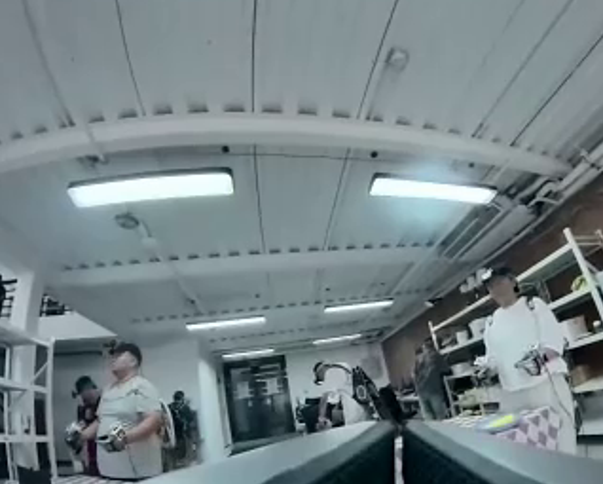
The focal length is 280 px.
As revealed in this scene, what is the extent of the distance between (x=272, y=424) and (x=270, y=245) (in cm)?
351.7

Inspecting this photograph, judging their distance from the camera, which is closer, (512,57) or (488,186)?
(512,57)

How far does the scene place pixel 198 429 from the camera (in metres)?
4.909

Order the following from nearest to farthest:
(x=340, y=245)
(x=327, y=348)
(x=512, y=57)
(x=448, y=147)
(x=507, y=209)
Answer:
(x=512, y=57), (x=448, y=147), (x=507, y=209), (x=340, y=245), (x=327, y=348)

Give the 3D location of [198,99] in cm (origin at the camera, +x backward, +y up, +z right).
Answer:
(-194.4, 95.6, -73.3)

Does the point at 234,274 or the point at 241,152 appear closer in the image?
the point at 241,152

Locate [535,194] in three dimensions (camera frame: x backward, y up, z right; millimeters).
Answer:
(-2445, 612, 2501)

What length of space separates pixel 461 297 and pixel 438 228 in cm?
157.7

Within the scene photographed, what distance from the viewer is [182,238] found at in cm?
337.9

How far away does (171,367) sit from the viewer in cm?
540.4

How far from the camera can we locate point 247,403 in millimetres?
5078

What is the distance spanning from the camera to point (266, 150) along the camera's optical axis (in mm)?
2403

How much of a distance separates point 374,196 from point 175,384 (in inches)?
200.38

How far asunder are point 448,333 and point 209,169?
180.68 inches

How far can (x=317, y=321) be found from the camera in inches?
202.80

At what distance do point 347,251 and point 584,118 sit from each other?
10.645 ft

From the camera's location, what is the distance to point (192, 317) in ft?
17.526

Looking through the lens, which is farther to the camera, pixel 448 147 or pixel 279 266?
pixel 279 266

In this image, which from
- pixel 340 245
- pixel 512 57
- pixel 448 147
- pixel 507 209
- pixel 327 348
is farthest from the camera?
pixel 327 348

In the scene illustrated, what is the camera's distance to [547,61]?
1481mm

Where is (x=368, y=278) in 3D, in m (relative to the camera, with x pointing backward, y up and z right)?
(-4.662, -0.597, 1.101)

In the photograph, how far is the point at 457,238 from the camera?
131.07 inches

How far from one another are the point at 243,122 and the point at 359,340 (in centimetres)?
463.4
